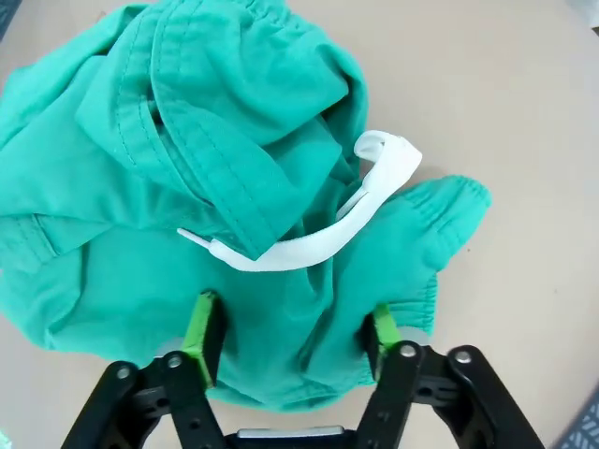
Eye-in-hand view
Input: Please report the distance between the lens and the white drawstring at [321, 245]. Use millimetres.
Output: roughly 105 mm
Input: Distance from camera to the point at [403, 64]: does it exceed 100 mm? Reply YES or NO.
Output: YES
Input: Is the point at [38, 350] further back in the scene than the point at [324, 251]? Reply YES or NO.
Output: YES
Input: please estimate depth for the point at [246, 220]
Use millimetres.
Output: roughly 92 mm
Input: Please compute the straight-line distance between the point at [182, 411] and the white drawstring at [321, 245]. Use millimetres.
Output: roughly 63 mm
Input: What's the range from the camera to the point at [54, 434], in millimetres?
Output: roughly 193 mm
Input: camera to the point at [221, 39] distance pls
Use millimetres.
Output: roughly 88 mm
